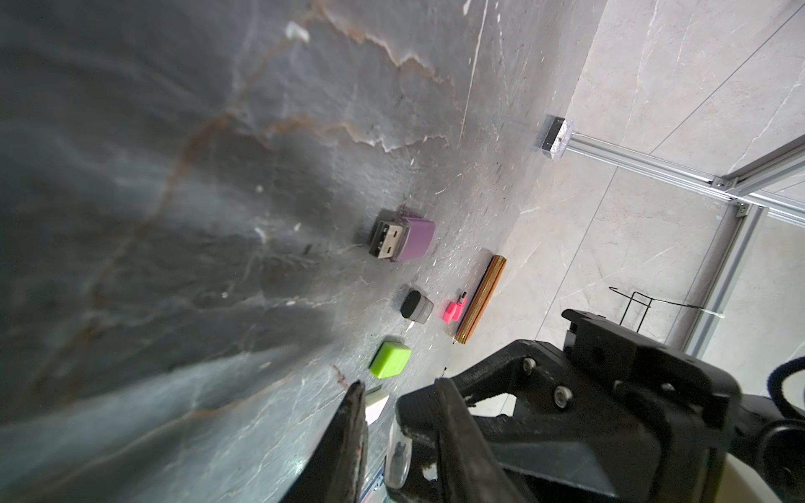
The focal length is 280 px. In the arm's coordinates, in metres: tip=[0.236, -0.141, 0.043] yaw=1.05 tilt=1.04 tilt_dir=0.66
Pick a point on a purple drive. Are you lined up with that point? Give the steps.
Purple drive: pixel (416, 240)
Spot straight below the gripper: (328, 346)
Error right in the picture ≈ 0.048 m
Error up in the picture ≈ 0.016 m
Picture right, in the arm's axes = (cos(yaw), sin(yaw)) = (cos(1.05), sin(1.05)) = (0.498, 0.867)
Picture up, in the arm's axes = (-sin(yaw), cos(yaw)) = (-0.867, 0.498)
Move = error right × picture right + error up × picture up = 0.048 × (0.498, 0.867) + 0.016 × (-0.867, 0.498) = (0.010, 0.050) m
Target = tip + move = (0.236, -0.141) + (0.010, 0.050) = (0.246, -0.091) m
Distance to move = √(0.010² + 0.050²) = 0.051 m
Lined up (within 0.02 m)? 0.051 ≥ 0.02, so no
